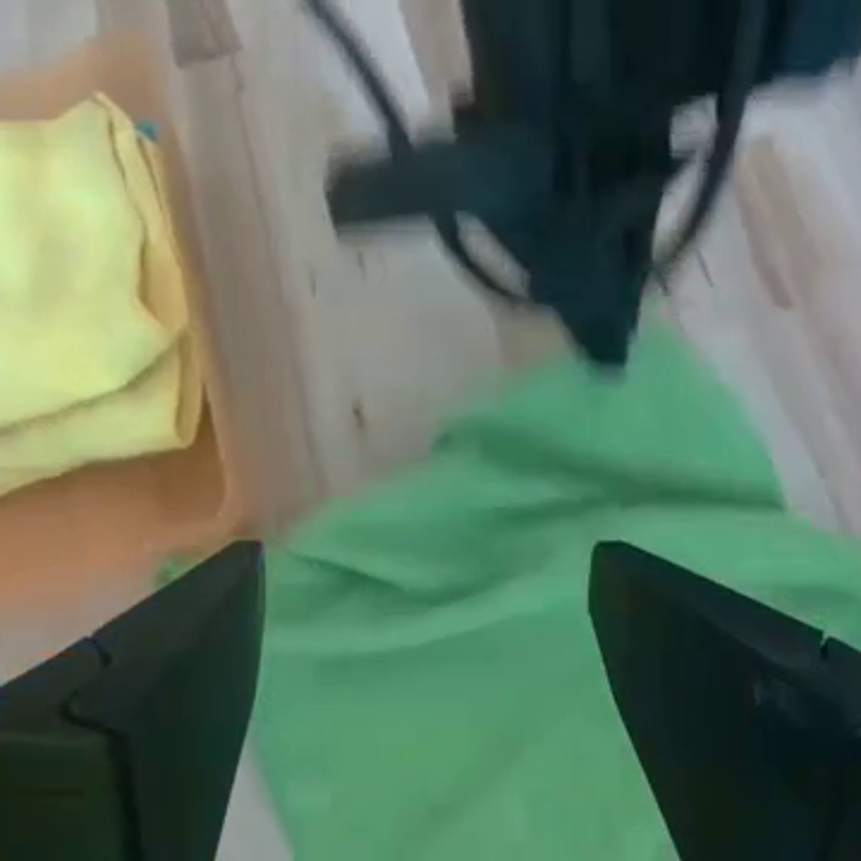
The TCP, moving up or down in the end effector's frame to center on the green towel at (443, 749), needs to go 0.176m down.
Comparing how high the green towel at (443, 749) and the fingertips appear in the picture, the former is lower.
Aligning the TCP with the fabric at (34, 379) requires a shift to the left.
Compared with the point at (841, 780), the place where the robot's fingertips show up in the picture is higher.
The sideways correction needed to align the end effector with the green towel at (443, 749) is 0.025m to the right.
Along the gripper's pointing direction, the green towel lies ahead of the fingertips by 0.155m.
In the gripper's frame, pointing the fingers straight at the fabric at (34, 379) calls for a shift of 0.155m to the left and 0.043m down.
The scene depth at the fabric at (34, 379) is 0.347m.
